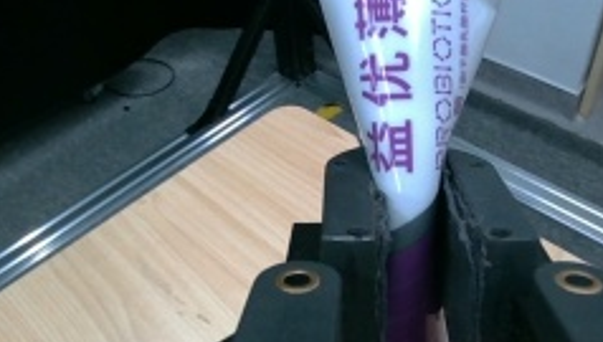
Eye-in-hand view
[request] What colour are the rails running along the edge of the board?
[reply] Silver
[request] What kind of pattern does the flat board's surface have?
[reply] Wood grain
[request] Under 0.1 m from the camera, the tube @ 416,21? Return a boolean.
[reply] true
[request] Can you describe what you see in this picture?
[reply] My black gripper is holding a white tube with purple writing, above a light wooden board edged by metal rails, with a grey floor beyond.
